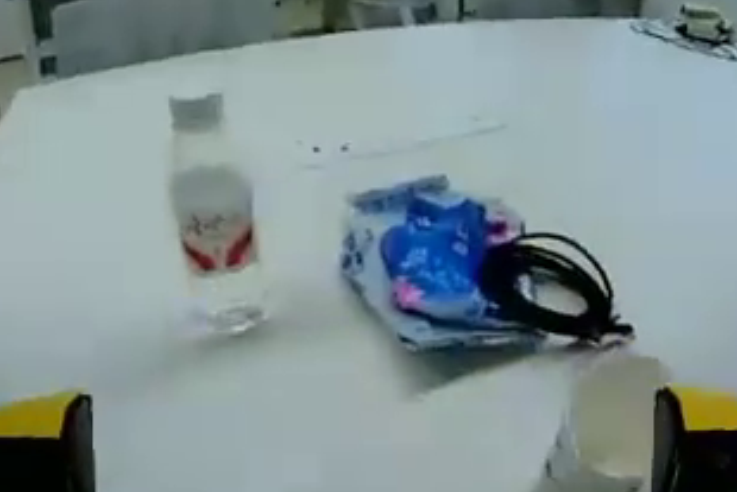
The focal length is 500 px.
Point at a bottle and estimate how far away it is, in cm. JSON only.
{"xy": [208, 188], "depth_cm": 28.5}
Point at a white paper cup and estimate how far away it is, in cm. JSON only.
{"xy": [605, 443], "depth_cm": 18.1}
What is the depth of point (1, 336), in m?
0.31
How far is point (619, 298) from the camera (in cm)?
37.5
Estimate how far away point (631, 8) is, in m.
2.33
